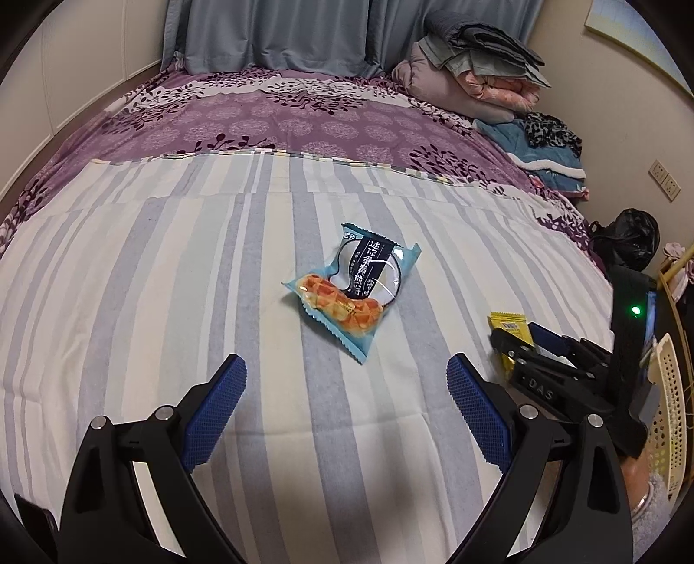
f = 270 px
In this image, the depth of the striped bedspread at (173, 269) is roughly 20 cm.
For the point at (135, 350) versus the point at (454, 359), closer to the camera is the point at (454, 359).
The real-world distance between the striped bedspread at (173, 269) and the point at (454, 359) is approximately 23 cm.
In this photo, of the point at (336, 211) and the point at (265, 447), the one closer to the camera is the point at (265, 447).
The point at (244, 487) is at a depth of 12 cm.
From the viewpoint of this photo, the point at (453, 320) is 23 cm away.
Measured point to point, the point at (336, 211) and the point at (453, 320) are 17 cm apart.
The point at (222, 205) sits 27 cm from the camera.
